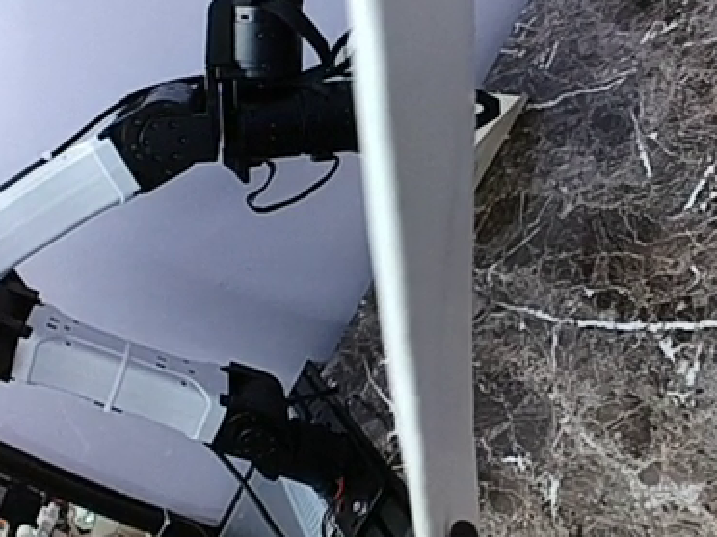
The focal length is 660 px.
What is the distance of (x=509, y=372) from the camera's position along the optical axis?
0.515 meters

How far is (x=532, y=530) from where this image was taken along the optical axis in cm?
41.4

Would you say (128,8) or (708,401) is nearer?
(708,401)

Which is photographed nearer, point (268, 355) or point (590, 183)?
point (590, 183)

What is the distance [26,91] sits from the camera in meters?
0.678

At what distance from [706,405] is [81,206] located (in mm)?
450

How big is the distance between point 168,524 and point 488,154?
629 mm

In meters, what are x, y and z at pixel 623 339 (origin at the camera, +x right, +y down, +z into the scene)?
(0.179, 0.051, 0.423)

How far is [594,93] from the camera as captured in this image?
57.7 cm

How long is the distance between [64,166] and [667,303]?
440mm

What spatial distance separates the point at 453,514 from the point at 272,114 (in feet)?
1.360

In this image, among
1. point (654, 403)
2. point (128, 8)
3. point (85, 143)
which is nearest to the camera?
point (654, 403)

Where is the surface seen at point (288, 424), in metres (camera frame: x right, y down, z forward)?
(-0.067, 0.145, 0.604)

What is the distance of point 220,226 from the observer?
0.776 metres

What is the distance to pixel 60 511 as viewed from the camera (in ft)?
3.829

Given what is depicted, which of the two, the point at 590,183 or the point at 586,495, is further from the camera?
the point at 590,183

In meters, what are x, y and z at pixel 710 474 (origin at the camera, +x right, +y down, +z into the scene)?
(0.191, 0.119, 0.319)

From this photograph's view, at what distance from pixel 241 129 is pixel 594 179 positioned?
0.289m

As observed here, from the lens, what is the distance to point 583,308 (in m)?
0.472

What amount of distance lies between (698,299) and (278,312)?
0.541 metres

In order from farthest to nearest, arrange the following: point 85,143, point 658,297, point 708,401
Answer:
point 85,143, point 658,297, point 708,401

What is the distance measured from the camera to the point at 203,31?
0.731 m

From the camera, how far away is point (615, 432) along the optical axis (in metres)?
0.394
